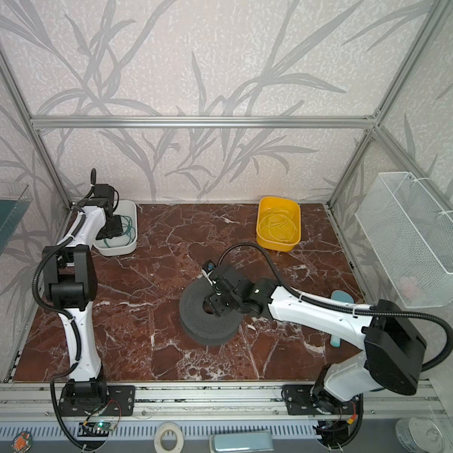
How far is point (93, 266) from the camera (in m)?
0.605
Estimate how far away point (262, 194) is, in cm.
126.2
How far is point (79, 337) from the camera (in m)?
0.610
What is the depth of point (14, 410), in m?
0.758
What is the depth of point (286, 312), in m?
0.558
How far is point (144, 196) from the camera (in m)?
1.259
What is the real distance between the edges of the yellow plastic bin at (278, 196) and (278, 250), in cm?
25.0
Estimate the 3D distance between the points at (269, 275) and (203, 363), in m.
0.391
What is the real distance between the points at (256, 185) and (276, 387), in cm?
77.4
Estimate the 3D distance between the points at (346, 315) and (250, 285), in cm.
21.9
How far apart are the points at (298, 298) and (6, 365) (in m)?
0.883
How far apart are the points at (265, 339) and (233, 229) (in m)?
0.452
